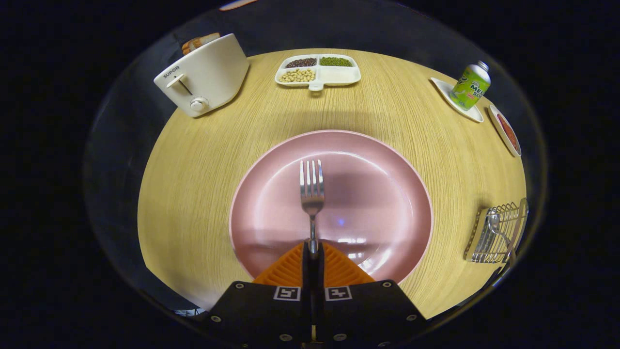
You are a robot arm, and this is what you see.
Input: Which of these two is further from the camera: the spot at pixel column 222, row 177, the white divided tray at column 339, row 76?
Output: The white divided tray at column 339, row 76
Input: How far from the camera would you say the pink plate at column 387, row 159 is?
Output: 16.0 cm
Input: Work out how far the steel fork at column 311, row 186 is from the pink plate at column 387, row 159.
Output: 9.0 cm
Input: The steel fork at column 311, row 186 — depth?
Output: 16.6 cm
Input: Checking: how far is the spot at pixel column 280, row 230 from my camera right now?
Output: 16.0 cm
